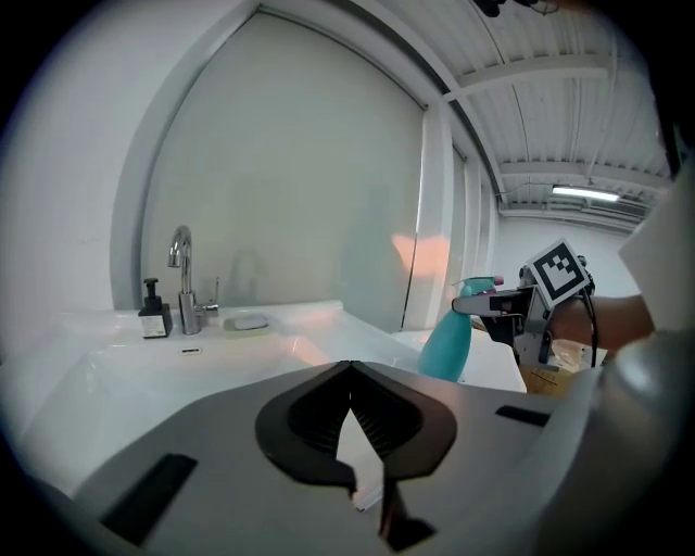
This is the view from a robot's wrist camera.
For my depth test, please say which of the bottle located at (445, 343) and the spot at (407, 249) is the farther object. the spot at (407, 249)
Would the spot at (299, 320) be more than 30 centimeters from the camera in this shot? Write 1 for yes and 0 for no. 1
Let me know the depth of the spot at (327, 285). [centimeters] 76.5 centimeters
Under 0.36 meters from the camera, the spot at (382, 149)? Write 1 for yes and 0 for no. 0
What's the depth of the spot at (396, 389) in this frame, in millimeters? 70 millimeters
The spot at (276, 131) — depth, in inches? 20.0 inches
